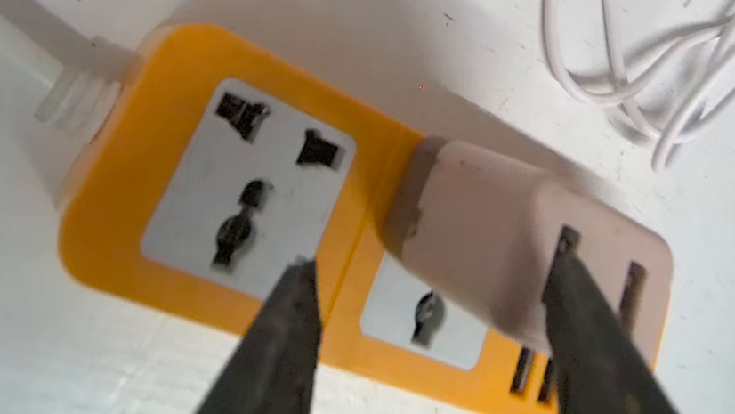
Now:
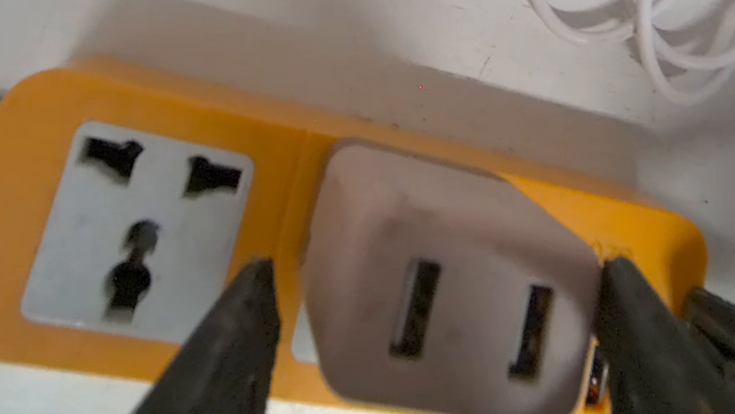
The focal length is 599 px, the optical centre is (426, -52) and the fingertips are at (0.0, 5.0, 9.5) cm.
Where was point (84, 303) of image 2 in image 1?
[196, 248]
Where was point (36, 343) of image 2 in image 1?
[149, 281]
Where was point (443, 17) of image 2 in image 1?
[478, 55]
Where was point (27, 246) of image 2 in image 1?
[156, 184]
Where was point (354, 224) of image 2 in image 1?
[490, 199]
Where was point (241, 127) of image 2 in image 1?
[352, 111]
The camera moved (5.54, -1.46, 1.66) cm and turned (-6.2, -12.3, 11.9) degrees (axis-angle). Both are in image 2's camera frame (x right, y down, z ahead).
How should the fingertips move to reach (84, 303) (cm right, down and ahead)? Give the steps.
In image 1: (196, 248)
Lens distortion: small
Without the rotation = (196, 248) rotated by (6.2, 12.3, -11.9) degrees = (394, 184)
Parallax in x = 394 - 84 = 310 px
Pixels from centre = 394 - 426 = -32 px
Depth = (focal length * move right - pixels from centre * move ahead) / parallax = (599 * 5.54 - (-32) * 1.66) / 310 = (3318.46 - (-53.12)) / 310 = 3371.58 / 310 = 10.9 cm
Right of the camera ~ -6.2 cm
Down from the camera ~ 6.0 cm
From the fingertips = (right, down, depth) - fingertips = (-6.2, 6.0, 10.9) - (0.0, 5.0, 9.5) = (-6.2, 1.0, 1.4) cm
Would closing now pinch that exact spot? no
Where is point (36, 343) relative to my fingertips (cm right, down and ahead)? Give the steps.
In image 1: (149, 281)
Lens distortion: small
Without the rotation = (149, 281) rotated by (6.2, 12.3, -11.9) degrees = (361, 216)
Parallax in x = 361 - 36 = 325 px
Pixels from centre = 361 - 426 = -65 px
Depth = (focal length * move right - pixels from centre * move ahead) / parallax = (599 * 5.54 - (-65) * 1.66) / 325 = (3318.46 - (-107.9)) / 325 = 3426.36 / 325 = 10.5 cm
Right of the camera ~ -6.8 cm
Down from the camera ~ 6.4 cm
From the fingertips = (right, down, depth) - fingertips = (-6.8, 6.4, 10.5) - (0.0, 5.0, 9.5) = (-6.8, 1.4, 1.0) cm
Would closing now pinch that exact spot? no
